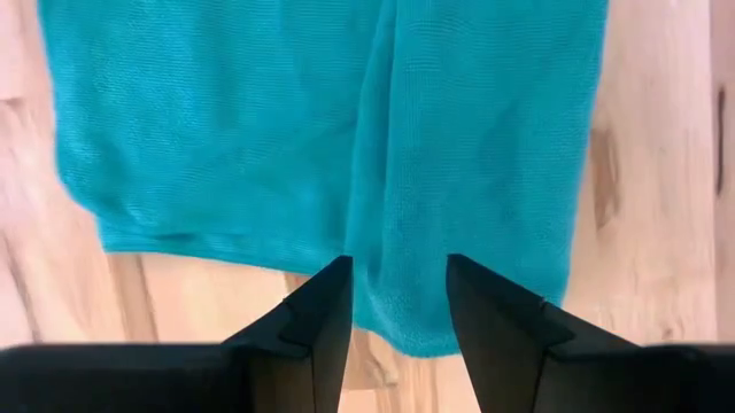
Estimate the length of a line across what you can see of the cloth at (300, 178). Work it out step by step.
Physical span ~ 22.8 cm
Endpoints: (61, 178), (579, 178)
Apparent span = 579 - 61 = 518 px
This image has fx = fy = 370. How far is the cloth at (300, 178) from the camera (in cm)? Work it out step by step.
Distance = focal length * physical span / apparent span = 370 * 22.8 / 518 = 16.3 cm
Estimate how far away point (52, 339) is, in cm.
18.9
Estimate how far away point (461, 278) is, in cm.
9.3
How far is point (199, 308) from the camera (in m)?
0.177
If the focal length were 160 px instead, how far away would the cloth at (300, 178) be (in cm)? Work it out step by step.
Distance = focal length * physical span / apparent span = 160 * 22.8 / 518 = 7.0 cm
